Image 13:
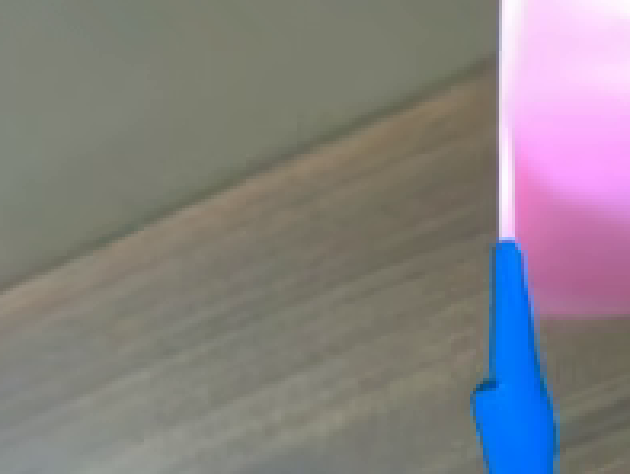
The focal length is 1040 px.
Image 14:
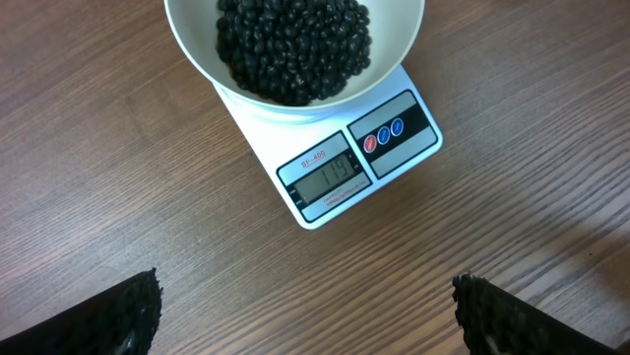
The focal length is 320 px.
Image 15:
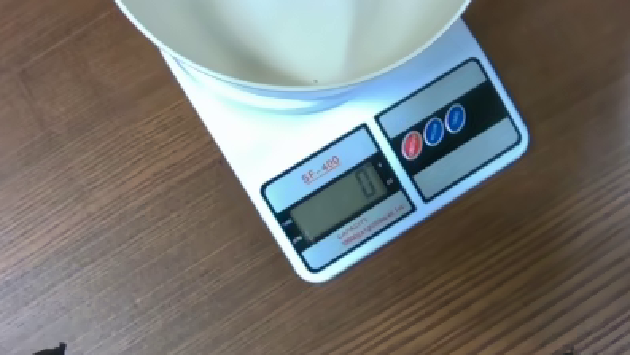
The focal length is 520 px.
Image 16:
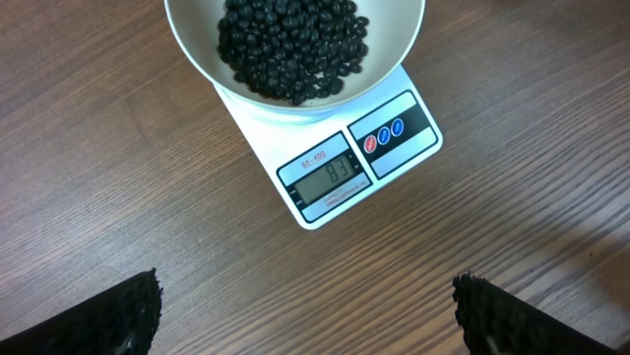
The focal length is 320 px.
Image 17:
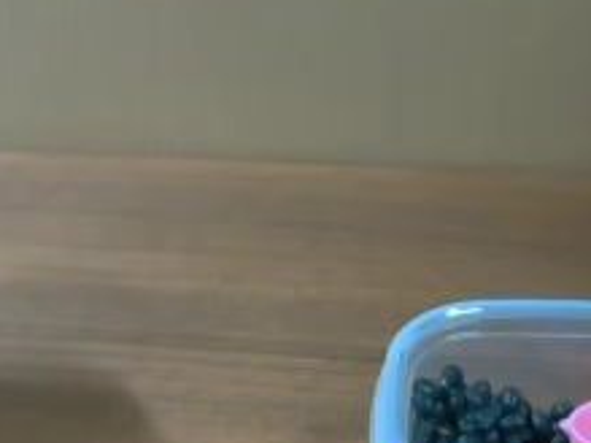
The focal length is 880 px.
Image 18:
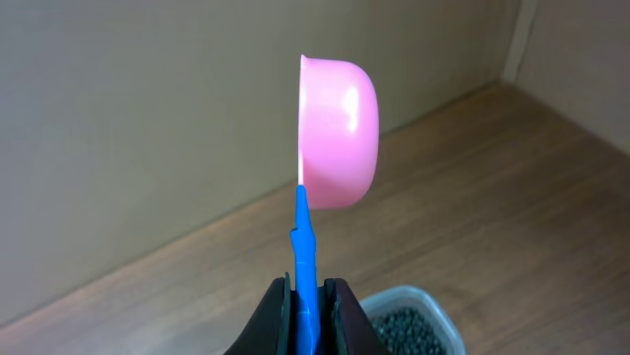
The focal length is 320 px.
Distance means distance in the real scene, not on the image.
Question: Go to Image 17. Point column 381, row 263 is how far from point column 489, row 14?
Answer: Roughly 8 inches in a straight line.

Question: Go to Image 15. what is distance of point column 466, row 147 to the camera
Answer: About 11 inches.

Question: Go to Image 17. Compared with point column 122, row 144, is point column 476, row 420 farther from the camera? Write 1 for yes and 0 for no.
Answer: 0

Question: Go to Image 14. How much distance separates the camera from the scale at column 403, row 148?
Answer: Estimated at 11 inches.

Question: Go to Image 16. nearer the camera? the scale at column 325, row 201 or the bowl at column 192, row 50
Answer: The bowl is nearer the lens.

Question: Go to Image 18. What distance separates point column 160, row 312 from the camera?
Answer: Roughly 21 inches from the viewpoint.

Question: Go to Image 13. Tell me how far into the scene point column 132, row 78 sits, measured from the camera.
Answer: Its depth is about 23 inches.

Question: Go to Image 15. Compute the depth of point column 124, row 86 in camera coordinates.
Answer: Estimated at 12 inches.

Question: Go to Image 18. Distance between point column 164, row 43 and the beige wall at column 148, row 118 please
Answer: About 4 inches.

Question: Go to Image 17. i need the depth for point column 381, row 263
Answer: I'd estimate 20 inches.

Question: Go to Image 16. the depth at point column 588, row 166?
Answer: The camera is 12 inches from point column 588, row 166.

